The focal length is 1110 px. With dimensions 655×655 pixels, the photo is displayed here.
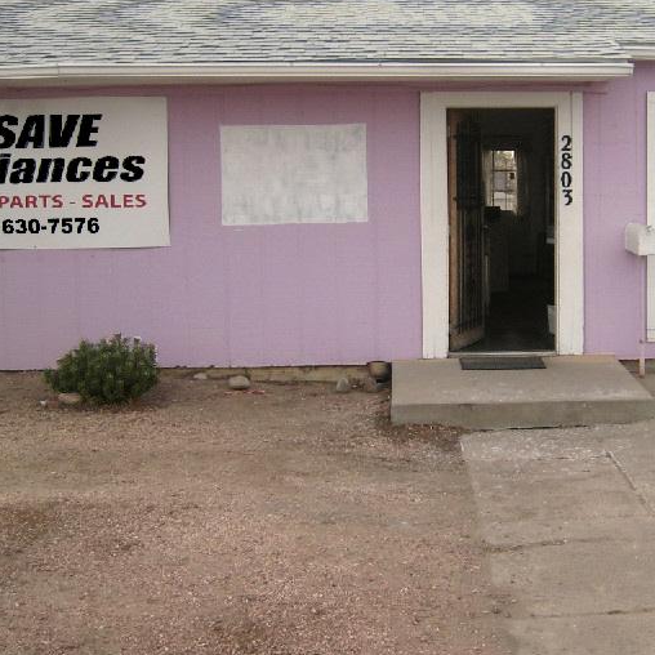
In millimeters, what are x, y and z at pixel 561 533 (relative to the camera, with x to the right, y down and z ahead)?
(1163, 1020, 5515)

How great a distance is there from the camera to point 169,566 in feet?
17.0

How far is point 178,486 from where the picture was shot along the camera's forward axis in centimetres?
646

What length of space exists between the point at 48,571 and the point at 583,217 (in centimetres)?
554

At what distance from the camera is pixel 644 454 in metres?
6.85

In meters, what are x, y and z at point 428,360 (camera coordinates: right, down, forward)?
(0.83, 0.27, 9.10)

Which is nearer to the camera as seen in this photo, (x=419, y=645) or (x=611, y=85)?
(x=419, y=645)

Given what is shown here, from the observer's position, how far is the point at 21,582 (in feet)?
16.4

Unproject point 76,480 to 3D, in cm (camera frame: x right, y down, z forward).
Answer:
(-148, 90, 662)

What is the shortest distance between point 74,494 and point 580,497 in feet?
9.30

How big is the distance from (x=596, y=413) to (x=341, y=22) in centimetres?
407

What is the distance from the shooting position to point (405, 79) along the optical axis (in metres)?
8.48

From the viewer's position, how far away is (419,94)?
8846 millimetres

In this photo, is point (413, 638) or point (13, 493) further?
point (13, 493)

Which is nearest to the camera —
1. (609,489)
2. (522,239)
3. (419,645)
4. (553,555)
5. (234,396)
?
(419,645)

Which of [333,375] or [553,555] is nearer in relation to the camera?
[553,555]

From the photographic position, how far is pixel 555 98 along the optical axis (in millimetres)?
8890

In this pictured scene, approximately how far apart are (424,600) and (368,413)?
3.47m

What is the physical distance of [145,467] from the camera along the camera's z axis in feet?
22.6

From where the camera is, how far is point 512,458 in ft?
22.7

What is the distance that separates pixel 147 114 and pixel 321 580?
16.7 feet

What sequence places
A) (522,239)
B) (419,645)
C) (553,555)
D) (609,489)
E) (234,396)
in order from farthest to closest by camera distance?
1. (522,239)
2. (234,396)
3. (609,489)
4. (553,555)
5. (419,645)

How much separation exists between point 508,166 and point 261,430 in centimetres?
984
